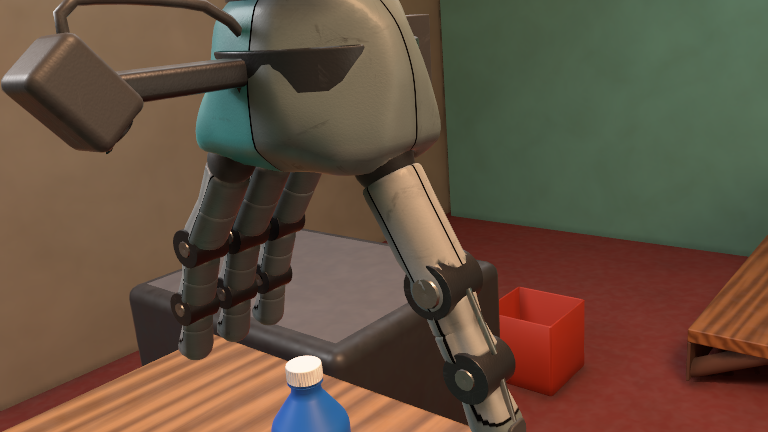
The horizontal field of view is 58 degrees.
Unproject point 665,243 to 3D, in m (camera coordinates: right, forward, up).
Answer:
(1.573, 3.883, -0.154)

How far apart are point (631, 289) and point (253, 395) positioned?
2.644 meters

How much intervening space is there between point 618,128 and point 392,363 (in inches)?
117.92

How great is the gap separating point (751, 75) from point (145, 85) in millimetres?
3775

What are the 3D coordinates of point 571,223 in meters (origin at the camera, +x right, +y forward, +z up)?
(1.139, 4.221, -0.046)

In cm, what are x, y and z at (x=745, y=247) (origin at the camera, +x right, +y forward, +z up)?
(188.2, 361.9, -16.4)

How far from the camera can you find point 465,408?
21.3 cm

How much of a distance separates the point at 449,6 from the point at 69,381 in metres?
3.036

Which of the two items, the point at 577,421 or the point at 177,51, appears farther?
the point at 177,51

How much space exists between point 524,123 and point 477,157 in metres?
0.418

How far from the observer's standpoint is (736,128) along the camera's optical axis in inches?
137.82

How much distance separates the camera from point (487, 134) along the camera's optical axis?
443.9 centimetres

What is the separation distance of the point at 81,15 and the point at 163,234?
975 mm

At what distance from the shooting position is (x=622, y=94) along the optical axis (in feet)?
12.543

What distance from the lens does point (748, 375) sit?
2.495 meters

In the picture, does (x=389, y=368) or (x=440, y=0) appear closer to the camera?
(x=389, y=368)

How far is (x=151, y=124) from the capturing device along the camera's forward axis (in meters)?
3.010

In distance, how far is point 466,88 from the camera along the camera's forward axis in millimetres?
4451

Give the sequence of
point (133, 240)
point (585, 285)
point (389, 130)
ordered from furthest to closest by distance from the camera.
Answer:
point (585, 285), point (133, 240), point (389, 130)

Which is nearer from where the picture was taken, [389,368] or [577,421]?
[389,368]

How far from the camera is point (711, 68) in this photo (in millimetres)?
3503

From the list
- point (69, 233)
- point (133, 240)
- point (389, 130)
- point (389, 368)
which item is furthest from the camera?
point (133, 240)

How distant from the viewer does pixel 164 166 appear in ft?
10.115
